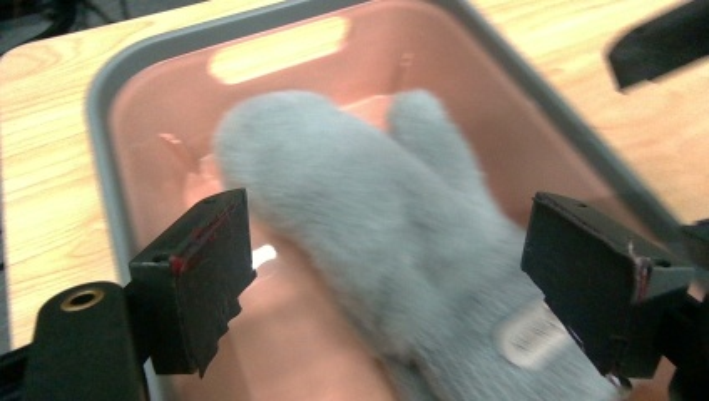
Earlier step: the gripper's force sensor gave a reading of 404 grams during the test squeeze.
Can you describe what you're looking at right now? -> I see a fuzzy grey mitten lying in a pinkish plastic bin with a grey rim on a wood-grain table, with my black gripper jaws in the foreground.
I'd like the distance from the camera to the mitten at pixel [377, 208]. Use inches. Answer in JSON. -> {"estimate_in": 6.5}
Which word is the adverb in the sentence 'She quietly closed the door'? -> The adverb is 'quietly'.
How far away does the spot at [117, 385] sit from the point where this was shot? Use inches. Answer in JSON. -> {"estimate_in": 1.8}
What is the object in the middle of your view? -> It's a fuzzy grey mitten.
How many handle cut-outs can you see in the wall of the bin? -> I can see one handle cut-out.
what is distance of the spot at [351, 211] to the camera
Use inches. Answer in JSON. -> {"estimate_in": 6.4}
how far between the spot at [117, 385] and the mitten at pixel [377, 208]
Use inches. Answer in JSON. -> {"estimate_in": 5.0}
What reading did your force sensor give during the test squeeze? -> It read 404 grams.
